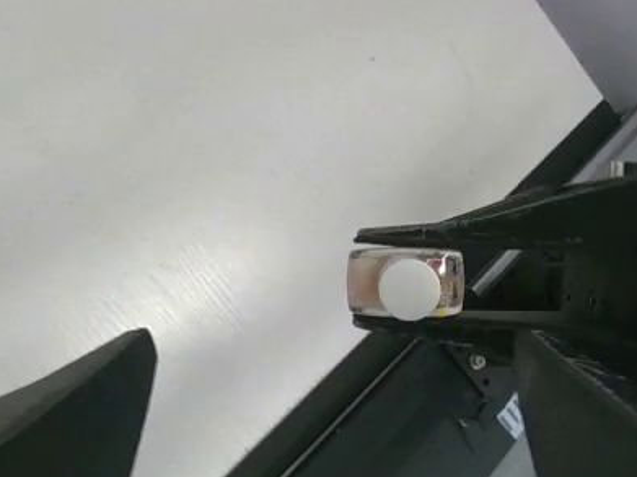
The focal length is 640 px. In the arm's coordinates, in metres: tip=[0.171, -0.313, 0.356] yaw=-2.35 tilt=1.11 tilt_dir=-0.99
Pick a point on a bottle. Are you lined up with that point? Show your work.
Bottle: pixel (406, 282)
Spot straight below the gripper: (155, 370)
Gap right in the image ≈ 0.035 m
Gap up in the image ≈ 0.021 m
Image right, in the arm's axes = (cos(yaw), sin(yaw)) = (cos(-2.35), sin(-2.35)) = (-0.703, -0.711)
Image up, in the arm's axes = (-sin(yaw), cos(yaw)) = (0.711, -0.703)
Move = gap right * image right + gap up * image up = 0.035 * (-0.703, -0.711) + 0.021 * (0.711, -0.703) = (-0.010, -0.040) m
Target = tip + move = (0.171, -0.313) + (-0.010, -0.040) = (0.161, -0.353) m
Distance to move = sqrt((-0.010)^2 + (-0.040)^2) = 0.041 m
Lined up (within 0.02 m)? 0.041 >= 0.02, so no
